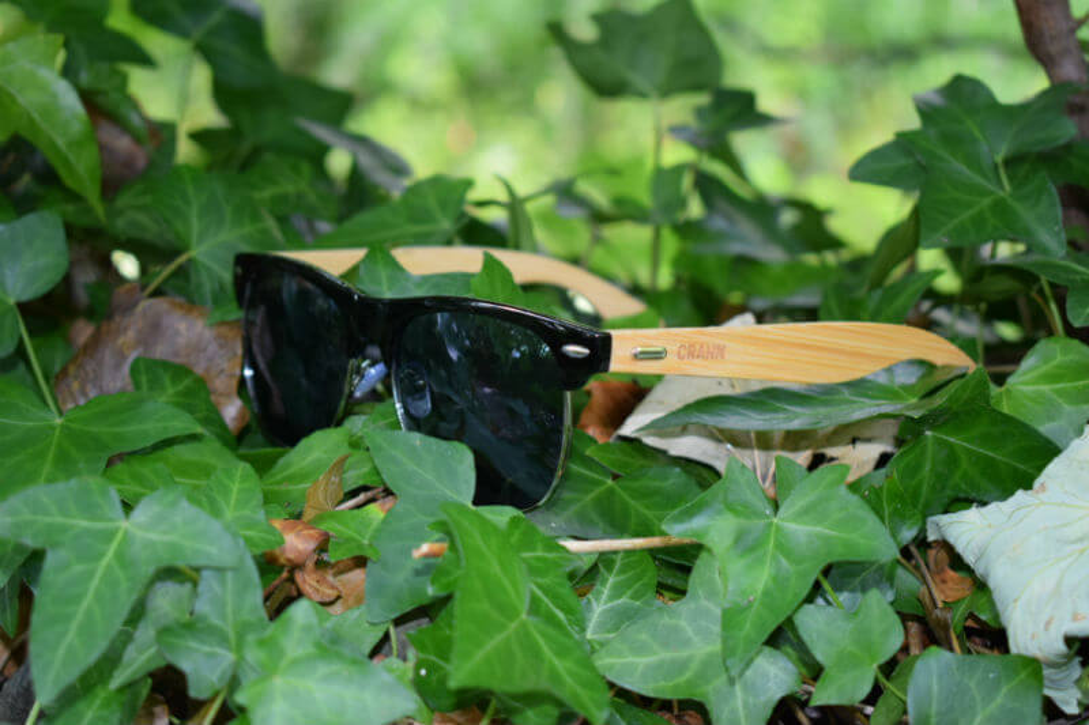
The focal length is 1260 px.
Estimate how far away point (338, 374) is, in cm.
36.0
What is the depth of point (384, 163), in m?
0.463
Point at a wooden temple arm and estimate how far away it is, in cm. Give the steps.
Location: (474, 260)
Opposite edges: (281, 252), (645, 306)
Size in pixels = sqrt((645 - 281)^2 + (306 - 252)^2) = 368 px
Physical size: about 11.9 cm
Distance = focal length * physical size / size in pixels = 1260 * 11.9 / 368 = 40.7 cm
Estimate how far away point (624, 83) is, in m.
0.473
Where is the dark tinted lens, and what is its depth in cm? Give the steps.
Location: (486, 399)
Opposite edges: (419, 317), (551, 484)
Size in pixels = sqrt((551 - 419)^2 + (484 - 317)^2) = 213 px
Physical size: about 5.5 cm
Distance = focal length * physical size / size in pixels = 1260 * 5.5 / 213 = 32.5 cm
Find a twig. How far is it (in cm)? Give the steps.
Location: (579, 544)
Opposite edges: (413, 552), (699, 542)
Size in pixels = sqrt((699 - 413)^2 + (552 - 542)^2) = 286 px
Physical size: about 6.3 cm
Distance = focal length * physical size / size in pixels = 1260 * 6.3 / 286 = 27.8 cm
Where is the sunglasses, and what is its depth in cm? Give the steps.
Location: (501, 357)
Opposite edges: (245, 351), (969, 362)
Size in pixels = sqrt((969 - 245)^2 + (362 - 351)^2) = 724 px
Physical size: about 18.8 cm
Distance = focal length * physical size / size in pixels = 1260 * 18.8 / 724 = 32.7 cm
